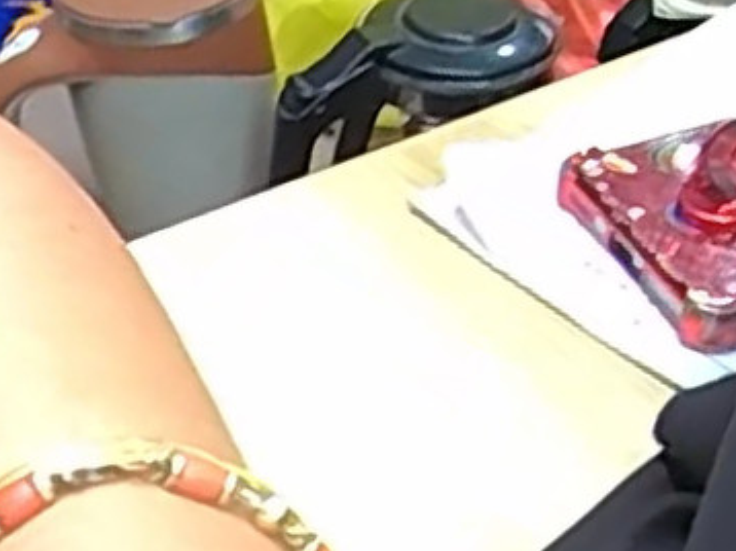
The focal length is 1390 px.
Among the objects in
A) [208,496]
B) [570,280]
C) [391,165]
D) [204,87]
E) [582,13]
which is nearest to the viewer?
[208,496]

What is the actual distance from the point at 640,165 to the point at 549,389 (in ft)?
0.257

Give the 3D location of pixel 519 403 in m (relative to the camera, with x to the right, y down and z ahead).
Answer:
(0.038, 0.032, 0.344)

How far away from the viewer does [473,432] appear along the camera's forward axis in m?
0.346

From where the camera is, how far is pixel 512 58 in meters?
0.583

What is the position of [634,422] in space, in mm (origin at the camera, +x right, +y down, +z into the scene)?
(64, 35, 329)

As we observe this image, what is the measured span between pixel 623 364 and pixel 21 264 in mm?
156

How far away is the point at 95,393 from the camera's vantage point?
0.721 feet

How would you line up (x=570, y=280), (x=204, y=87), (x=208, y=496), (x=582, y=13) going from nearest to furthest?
(x=208, y=496)
(x=570, y=280)
(x=204, y=87)
(x=582, y=13)

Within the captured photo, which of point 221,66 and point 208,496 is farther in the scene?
point 221,66

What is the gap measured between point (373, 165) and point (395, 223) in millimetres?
26

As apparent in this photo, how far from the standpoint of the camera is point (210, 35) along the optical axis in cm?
61.1

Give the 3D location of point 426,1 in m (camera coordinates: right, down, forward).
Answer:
(0.025, -0.118, 0.598)

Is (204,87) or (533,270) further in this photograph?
(204,87)

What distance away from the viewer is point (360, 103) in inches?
22.94

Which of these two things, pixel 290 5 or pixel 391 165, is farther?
pixel 290 5

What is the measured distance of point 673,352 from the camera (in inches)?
13.31

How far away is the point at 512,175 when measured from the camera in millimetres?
388

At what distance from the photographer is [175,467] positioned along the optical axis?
201 mm

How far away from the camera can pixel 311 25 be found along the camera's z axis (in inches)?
27.73

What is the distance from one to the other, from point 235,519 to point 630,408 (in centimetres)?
15.1

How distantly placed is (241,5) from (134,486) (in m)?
0.430
